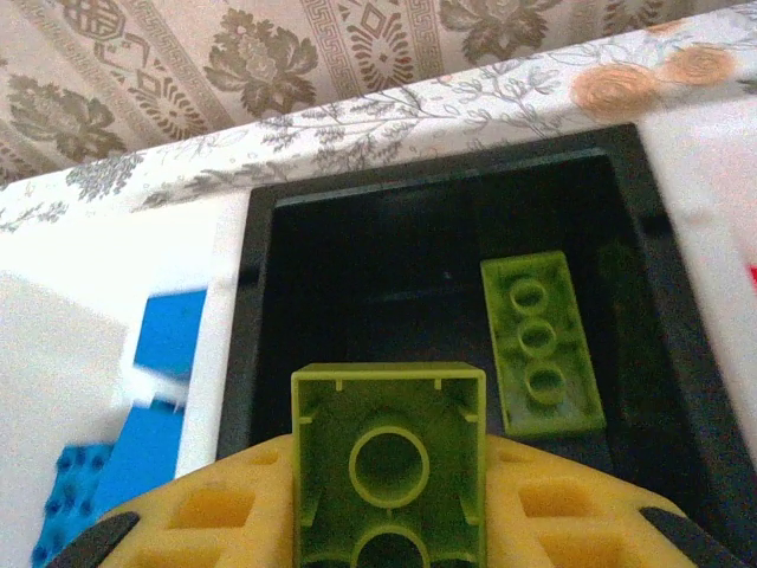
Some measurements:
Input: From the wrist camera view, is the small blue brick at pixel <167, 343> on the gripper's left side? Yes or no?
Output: Yes.
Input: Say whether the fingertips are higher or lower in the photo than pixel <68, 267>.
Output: Lower.
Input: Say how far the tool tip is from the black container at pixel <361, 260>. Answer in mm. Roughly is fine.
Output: 97 mm.
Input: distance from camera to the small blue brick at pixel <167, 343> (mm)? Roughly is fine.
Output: 189 mm.
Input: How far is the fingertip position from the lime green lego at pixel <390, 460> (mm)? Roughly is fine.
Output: 15 mm.
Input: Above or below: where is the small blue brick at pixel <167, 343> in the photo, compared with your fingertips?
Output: Above.
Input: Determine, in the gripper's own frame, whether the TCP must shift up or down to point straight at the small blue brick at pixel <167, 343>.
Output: Down.
